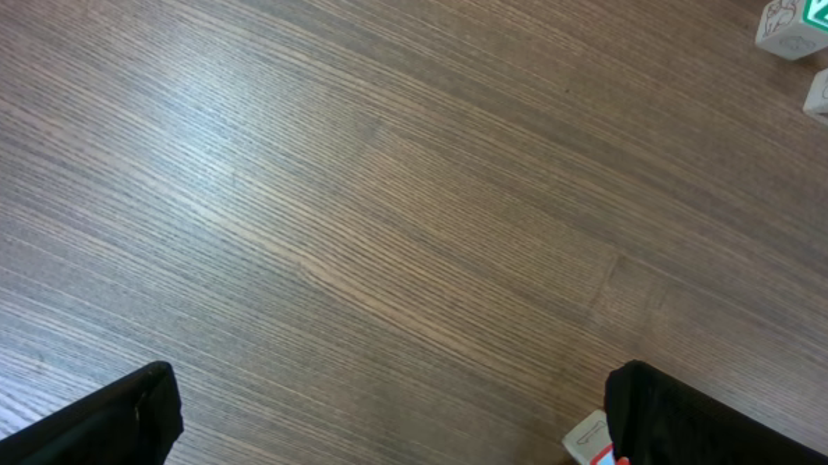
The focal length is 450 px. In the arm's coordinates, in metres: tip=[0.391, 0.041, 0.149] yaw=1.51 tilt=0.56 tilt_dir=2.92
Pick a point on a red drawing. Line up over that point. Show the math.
Red drawing: pixel (782, 11)
Going straight down, the gripper lands at: (370, 313)
Gap right in the picture: about 0.250 m
Gap up in the picture: about 0.186 m
Picture right, in the arm's axes = (cos(yaw), sin(yaw)) = (cos(1.51), sin(1.51)) = (0.061, 0.998)
Picture up, in the arm's axes = (-sin(yaw), cos(yaw)) = (-0.998, 0.061)
Move = gap right * picture right + gap up * picture up = 0.250 * (0.061, 0.998) + 0.186 * (-0.998, 0.061) = (-0.170, 0.261) m
Goal = tip + move = (0.391, 0.041) + (-0.170, 0.261) = (0.221, 0.302) m
Distance to move = sqrt((-0.170)^2 + 0.261^2) = 0.311 m
Lined up to begin with (within 0.02 m)? 0.311 >= 0.02, so no
